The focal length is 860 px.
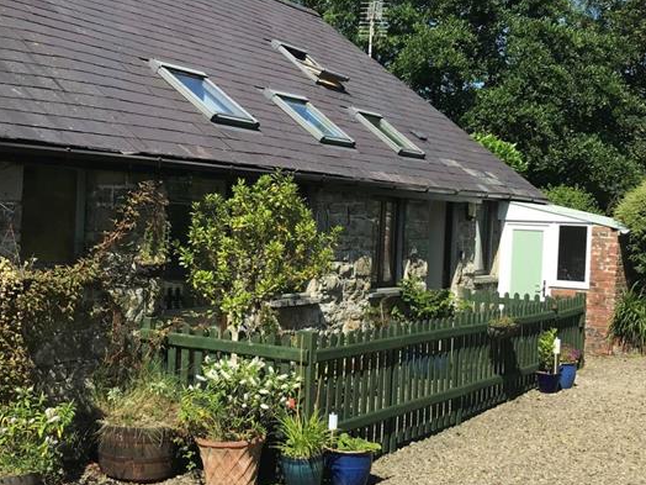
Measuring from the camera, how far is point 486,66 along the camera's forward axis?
27.7 meters

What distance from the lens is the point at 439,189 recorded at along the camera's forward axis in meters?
13.4

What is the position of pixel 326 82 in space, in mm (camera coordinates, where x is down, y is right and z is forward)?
(-2808, 47, 15067)

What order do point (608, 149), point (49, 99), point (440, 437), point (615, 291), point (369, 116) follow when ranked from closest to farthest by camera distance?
point (49, 99), point (440, 437), point (369, 116), point (615, 291), point (608, 149)

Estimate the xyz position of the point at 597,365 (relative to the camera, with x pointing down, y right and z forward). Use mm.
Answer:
(2261, 5009, 16171)

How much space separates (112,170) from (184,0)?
674 cm

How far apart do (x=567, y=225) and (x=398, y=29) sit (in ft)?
40.9

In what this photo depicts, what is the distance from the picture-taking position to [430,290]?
14767mm

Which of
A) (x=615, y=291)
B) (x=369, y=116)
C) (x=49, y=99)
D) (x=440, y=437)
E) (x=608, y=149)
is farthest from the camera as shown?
(x=608, y=149)

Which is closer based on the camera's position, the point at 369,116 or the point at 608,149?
the point at 369,116

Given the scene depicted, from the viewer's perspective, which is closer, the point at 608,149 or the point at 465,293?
the point at 465,293

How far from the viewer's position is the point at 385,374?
9.08 metres

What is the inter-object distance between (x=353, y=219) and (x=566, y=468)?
459cm

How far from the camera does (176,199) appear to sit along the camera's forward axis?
905 cm

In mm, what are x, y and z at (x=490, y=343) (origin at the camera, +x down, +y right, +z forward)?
(1344, 2209, 11609)

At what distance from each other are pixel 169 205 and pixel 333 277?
11.1ft

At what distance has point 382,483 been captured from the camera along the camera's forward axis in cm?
797

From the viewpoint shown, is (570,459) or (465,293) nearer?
(570,459)

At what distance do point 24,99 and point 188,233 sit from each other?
7.49 feet

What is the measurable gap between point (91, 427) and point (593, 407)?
23.7ft

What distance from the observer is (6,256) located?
7.03m

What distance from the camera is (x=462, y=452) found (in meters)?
9.28

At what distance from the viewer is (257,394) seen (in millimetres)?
7410
